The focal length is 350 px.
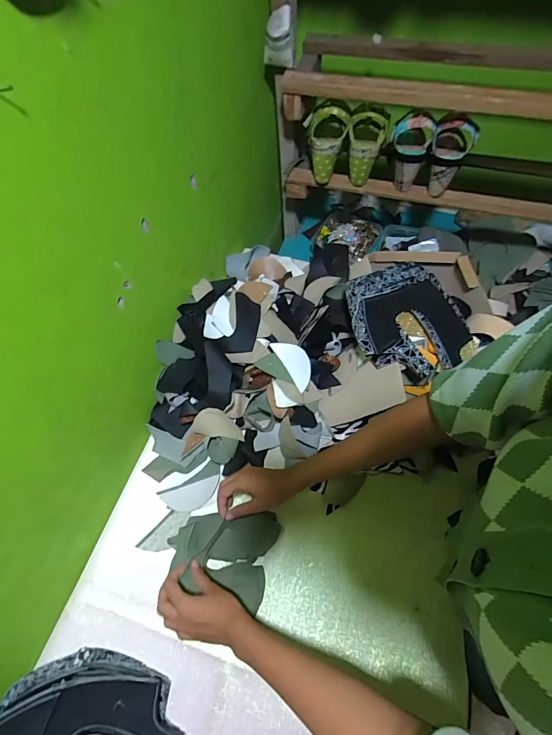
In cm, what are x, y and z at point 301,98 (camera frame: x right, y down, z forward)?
(5.1, -54.1, 71.1)

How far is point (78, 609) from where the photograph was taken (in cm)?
55.6

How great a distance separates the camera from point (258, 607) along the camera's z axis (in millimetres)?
534

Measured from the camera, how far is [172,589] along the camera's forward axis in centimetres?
49.0

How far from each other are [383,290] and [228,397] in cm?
33.5

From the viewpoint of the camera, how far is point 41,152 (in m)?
0.36

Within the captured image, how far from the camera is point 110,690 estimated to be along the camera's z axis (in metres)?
0.47

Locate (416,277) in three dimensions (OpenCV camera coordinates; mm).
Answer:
(259, -166, 656)

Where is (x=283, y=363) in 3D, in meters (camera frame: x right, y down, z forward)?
(0.015, -0.007, 0.656)

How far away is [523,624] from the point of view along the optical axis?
0.756 feet

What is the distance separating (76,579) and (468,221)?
130.5cm

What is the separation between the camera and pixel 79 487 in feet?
1.74

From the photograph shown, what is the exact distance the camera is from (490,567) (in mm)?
278

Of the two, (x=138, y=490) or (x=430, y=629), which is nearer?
(x=430, y=629)

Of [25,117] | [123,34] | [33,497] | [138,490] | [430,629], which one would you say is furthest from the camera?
[138,490]

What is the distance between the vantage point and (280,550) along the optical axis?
1.907 ft

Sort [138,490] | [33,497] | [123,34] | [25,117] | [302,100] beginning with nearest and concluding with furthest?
1. [25,117]
2. [123,34]
3. [33,497]
4. [138,490]
5. [302,100]

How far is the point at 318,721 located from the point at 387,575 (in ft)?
0.87

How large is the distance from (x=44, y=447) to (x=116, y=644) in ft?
1.09

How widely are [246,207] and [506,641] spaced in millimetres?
961

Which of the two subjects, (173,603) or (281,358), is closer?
(173,603)

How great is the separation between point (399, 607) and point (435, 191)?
81.3 cm

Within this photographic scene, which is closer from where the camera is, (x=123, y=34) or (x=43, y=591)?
(x=123, y=34)
